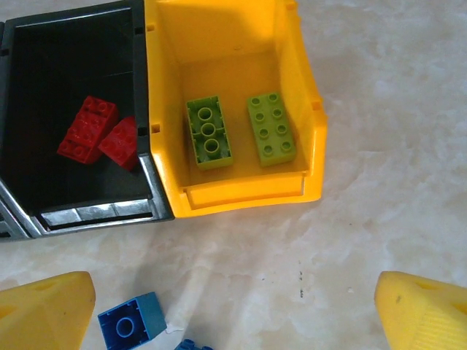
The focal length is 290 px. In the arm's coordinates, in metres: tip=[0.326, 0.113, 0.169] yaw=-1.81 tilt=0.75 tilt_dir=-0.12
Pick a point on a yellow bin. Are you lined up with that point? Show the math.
Yellow bin: at (218, 36)
Where the gripper would land, going straight down: (254, 272)
Offset right in the picture ≈ -0.027 m
Offset up in the picture ≈ 0.216 m
Picture right, in the arm's axes = (cos(yaw), sin(yaw)) = (cos(-1.81), sin(-1.81)) = (-0.237, -0.972)
Picture up, in the arm's axes = (-sin(yaw), cos(yaw)) = (0.972, -0.237)
Move = offset right × picture right + offset up × picture up = -0.027 × (-0.237, -0.972) + 0.216 × (0.972, -0.237) = (0.216, -0.025) m
New position = tip + move = (0.326, 0.113) + (0.216, -0.025) = (0.542, 0.088) m
Distance to move = √(0.216² + (-0.025)²) = 0.217 m
Lined up (within 0.02 m)? 0.217 ≥ 0.02, so no
